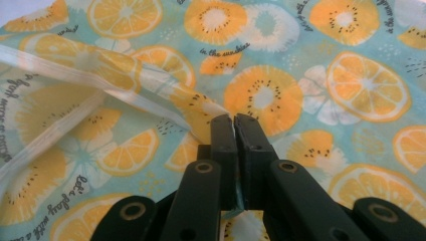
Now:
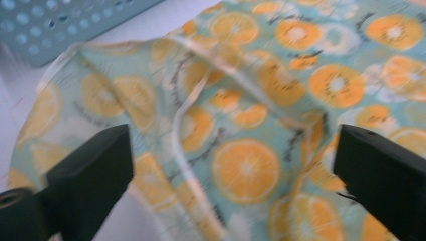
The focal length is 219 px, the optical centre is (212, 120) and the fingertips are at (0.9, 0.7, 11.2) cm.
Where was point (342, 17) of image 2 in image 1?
out of view
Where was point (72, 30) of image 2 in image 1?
out of view
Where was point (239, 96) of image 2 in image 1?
[121, 114]
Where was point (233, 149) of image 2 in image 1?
[90, 215]
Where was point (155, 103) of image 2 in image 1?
out of view
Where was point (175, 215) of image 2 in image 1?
out of view
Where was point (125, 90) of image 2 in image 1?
out of view
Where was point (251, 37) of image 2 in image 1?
[149, 24]
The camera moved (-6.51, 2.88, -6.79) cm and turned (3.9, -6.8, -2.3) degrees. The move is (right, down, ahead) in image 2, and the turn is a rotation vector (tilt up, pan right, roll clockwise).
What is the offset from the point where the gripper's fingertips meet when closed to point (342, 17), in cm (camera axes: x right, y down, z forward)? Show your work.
Match in image 1: out of view, so can't triangulate
Depth ≈ 23.5 cm
Right of the camera = (x - centre x) * depth / focal length = (342 - 212) * 23.5 / 219 = 13.9 cm
Down from the camera = (y - centre y) * depth / focal length = (17 - 120) * 23.5 / 219 = -11.1 cm
From the fingertips = (right, down, depth) - fingertips = (13.9, -11.1, 23.5) - (0.9, 0.7, 11.2) = (13.0, -11.8, 12.3) cm
If I closed now, would that point be between the fingertips? no
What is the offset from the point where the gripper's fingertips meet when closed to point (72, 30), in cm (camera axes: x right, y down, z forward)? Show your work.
Match in image 1: out of view, so can't triangulate
Depth ≈ 24.3 cm
Right of the camera ≈ -15.7 cm
Down from the camera ≈ -10.0 cm
From the fingertips = (right, down, depth) - fingertips = (-15.7, -10.0, 24.3) - (0.9, 0.7, 11.2) = (-16.6, -10.7, 13.1) cm
If I closed now, would that point be between the fingertips? no
